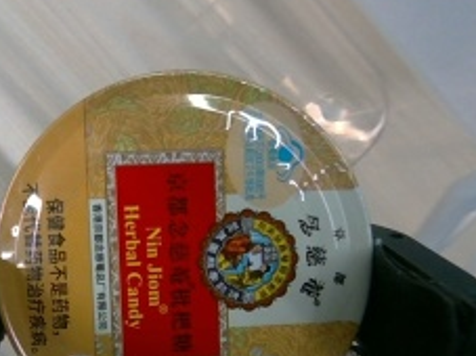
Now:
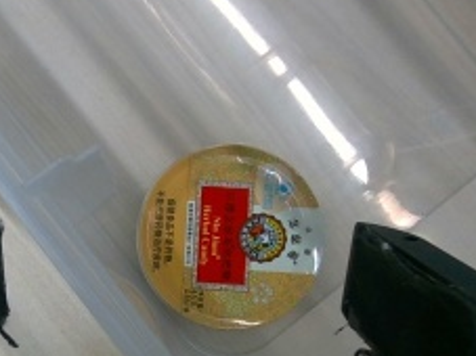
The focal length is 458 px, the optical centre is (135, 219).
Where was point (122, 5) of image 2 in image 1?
[8, 16]
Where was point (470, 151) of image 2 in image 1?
[354, 136]
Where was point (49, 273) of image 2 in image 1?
out of view
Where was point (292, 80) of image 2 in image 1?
hidden
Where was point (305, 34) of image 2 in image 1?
[192, 32]
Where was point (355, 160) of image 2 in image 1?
hidden
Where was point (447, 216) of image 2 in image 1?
hidden
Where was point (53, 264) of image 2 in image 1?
out of view
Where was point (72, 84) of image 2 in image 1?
out of view
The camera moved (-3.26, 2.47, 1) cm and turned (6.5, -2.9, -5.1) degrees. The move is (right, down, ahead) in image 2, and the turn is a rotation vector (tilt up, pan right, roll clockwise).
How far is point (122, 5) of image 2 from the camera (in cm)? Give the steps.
Match in image 1: (8, 16)
Lens distortion: small
With the camera's turn undone = (8, 16) rotated by (-6.5, 2.9, 5.1) degrees = (53, 69)
Parallax in x = 53 - 122 = -69 px
Pixels from centre = 53 - 135 = -82 px
Depth = (focal length * move right - pixels from centre * move ahead) / parallax = (458 * (-3.26) - (-82) * 1) / (-69) = (-1493.08 - (-82)) / (-69) = -1411.08 / (-69) = 20.5 cm
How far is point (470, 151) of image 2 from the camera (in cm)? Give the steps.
Match in image 1: (354, 136)
Lens distortion: small
With the camera's turn undone = (354, 136) rotated by (-6.5, 2.9, 5.1) degrees = (385, 208)
Parallax in x = 385 - 470 = -85 px
Pixels from centre = 385 - 135 = 250 px
Depth = (focal length * move right - pixels from centre * move ahead) / parallax = (458 * (-3.26) - 250 * 1) / (-85) = (-1493.08 - 250) / (-85) = -1743.08 / (-85) = 20.5 cm
